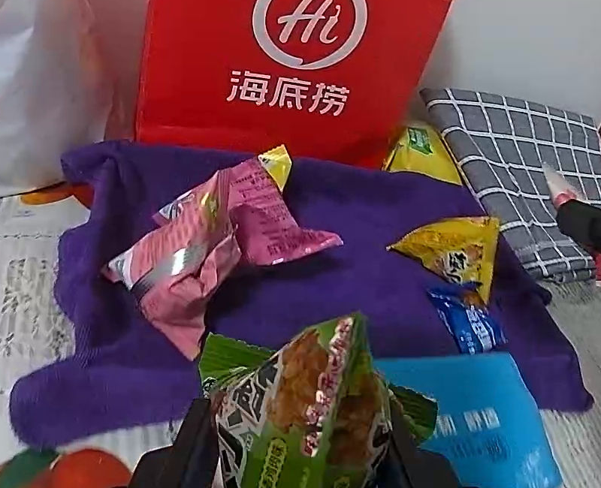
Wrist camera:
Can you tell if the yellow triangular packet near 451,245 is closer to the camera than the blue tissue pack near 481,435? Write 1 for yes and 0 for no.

0

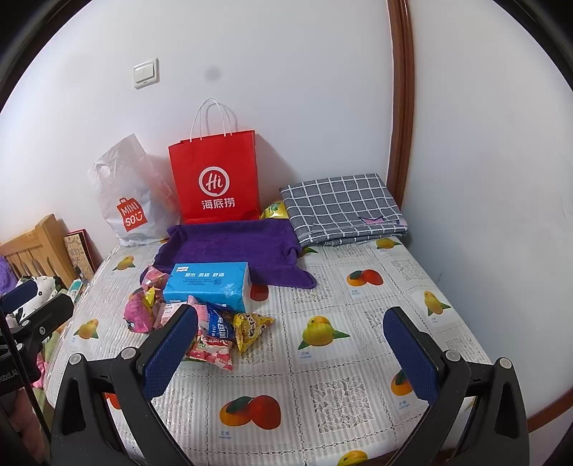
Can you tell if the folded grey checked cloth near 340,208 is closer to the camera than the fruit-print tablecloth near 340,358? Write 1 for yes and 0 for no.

0

